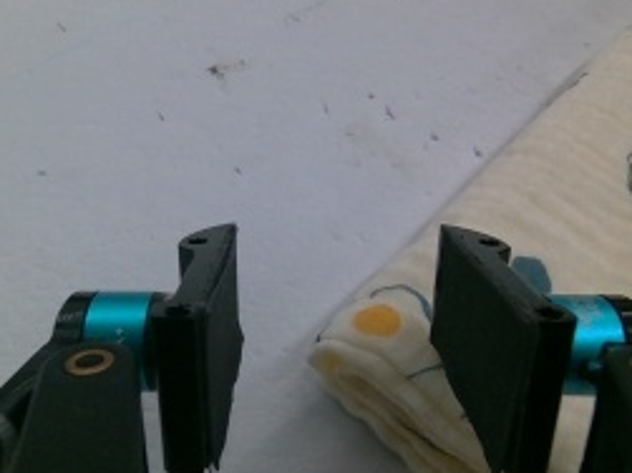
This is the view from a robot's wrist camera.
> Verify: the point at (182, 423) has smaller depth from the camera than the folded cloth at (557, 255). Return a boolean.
true
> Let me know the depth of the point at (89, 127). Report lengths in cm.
16.1 cm
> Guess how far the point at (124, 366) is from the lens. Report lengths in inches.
2.6 in
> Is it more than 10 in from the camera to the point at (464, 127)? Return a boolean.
false
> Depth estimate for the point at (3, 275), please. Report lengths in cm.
13.0 cm
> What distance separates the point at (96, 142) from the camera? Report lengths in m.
0.158 m
